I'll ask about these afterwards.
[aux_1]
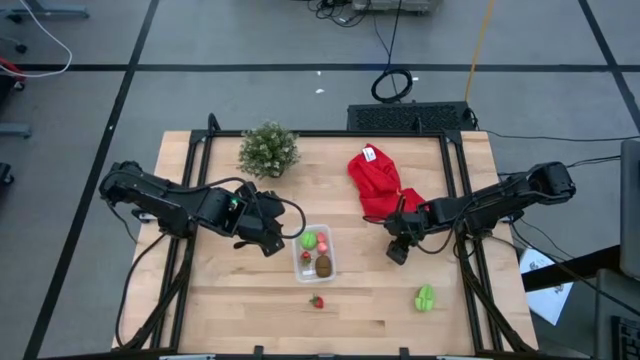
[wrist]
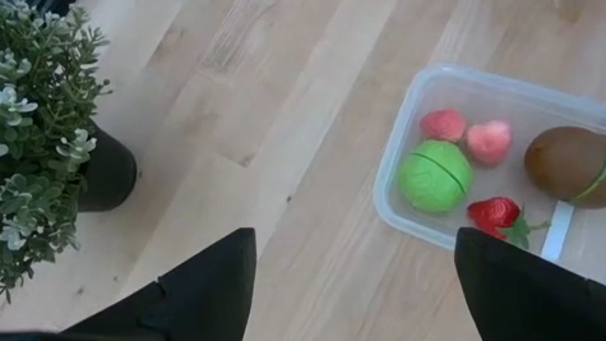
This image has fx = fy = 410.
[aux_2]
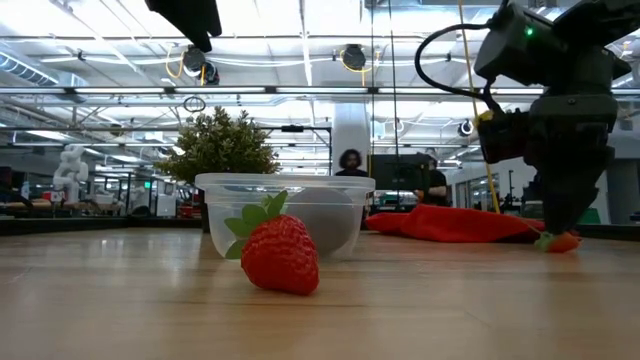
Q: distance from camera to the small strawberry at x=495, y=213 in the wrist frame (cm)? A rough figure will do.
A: ~28 cm
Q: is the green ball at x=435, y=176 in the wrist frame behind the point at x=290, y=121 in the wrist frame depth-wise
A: No
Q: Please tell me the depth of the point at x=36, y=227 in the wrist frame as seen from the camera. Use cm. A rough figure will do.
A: ~24 cm
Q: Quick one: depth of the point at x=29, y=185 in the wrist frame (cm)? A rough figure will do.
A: ~22 cm
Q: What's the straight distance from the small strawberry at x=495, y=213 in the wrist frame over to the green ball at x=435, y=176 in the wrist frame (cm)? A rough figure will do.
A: ~5 cm
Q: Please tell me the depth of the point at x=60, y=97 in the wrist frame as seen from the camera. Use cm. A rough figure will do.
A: ~24 cm
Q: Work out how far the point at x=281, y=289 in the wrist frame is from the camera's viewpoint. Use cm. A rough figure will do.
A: ~33 cm
